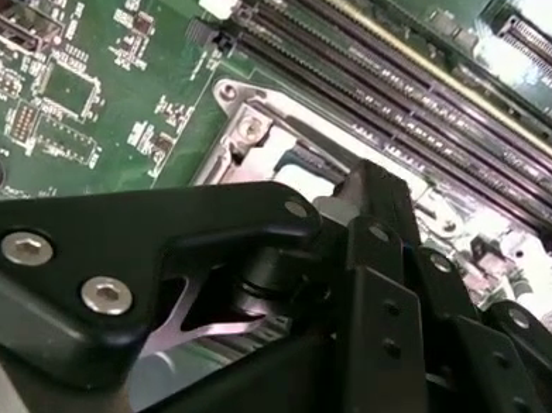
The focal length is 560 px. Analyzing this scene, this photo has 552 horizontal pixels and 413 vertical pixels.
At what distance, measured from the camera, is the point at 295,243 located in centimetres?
11.1

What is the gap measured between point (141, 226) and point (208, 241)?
0.038ft

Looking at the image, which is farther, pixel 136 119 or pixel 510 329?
pixel 136 119

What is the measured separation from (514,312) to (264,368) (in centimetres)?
6.8

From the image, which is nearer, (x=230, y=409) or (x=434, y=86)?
(x=230, y=409)

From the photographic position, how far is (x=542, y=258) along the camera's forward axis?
21.2cm

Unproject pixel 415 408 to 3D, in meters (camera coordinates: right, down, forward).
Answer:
(0.019, 0.027, 0.073)

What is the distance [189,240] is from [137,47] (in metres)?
0.113

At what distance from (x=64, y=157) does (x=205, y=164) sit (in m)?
0.053

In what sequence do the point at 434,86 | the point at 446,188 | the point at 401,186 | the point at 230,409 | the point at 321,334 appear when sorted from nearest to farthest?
1. the point at 230,409
2. the point at 321,334
3. the point at 401,186
4. the point at 434,86
5. the point at 446,188

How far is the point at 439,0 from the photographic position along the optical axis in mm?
167

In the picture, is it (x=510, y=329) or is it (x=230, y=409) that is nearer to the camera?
(x=230, y=409)

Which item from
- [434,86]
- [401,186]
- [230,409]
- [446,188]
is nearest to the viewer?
[230,409]

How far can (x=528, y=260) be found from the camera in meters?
0.213

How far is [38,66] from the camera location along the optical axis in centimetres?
19.5

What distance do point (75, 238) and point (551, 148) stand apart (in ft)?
0.526

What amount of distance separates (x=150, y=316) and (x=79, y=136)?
145 millimetres

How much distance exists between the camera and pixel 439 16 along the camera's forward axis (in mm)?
169

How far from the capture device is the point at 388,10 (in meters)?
0.167

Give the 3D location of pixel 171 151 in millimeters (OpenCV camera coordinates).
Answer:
(-37, -20, 206)

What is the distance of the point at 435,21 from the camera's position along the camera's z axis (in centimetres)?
17.0

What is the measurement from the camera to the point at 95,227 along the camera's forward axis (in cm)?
8.8

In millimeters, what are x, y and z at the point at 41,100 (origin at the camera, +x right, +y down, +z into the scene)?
(-80, -36, 202)
